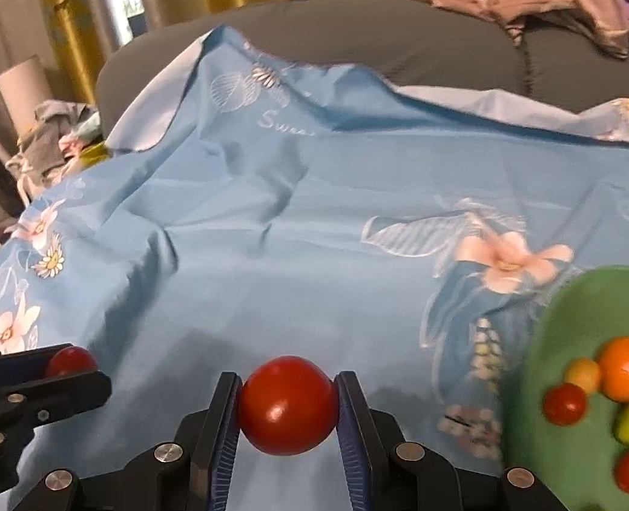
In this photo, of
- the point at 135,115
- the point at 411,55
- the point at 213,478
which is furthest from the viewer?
the point at 135,115

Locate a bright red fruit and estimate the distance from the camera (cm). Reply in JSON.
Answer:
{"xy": [289, 405], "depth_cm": 9.8}

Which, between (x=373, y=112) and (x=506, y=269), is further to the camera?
(x=373, y=112)

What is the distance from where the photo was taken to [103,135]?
64.2 centimetres

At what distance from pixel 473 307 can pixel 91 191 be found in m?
0.51

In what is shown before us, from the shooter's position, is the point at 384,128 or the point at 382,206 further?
the point at 384,128

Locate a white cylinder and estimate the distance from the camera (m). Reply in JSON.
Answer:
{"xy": [21, 95], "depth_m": 0.793}

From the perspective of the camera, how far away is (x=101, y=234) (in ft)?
1.24

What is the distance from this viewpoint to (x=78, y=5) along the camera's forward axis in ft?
2.52

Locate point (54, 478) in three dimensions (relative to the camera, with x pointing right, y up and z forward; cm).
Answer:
(-5.7, -4.8, 5.6)

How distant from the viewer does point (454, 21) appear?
46.6cm

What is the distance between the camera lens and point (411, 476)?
7.0cm

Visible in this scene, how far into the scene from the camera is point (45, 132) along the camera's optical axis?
587 mm

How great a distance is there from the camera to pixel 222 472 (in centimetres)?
7.5

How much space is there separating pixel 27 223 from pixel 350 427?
0.56 meters

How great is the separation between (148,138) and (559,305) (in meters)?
0.65

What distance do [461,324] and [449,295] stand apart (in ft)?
0.10

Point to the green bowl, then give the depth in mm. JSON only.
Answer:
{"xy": [587, 307], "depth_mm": 189}

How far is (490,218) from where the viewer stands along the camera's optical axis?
12.48 inches

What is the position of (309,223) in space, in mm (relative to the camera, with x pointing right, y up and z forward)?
(-5, 27, 318)
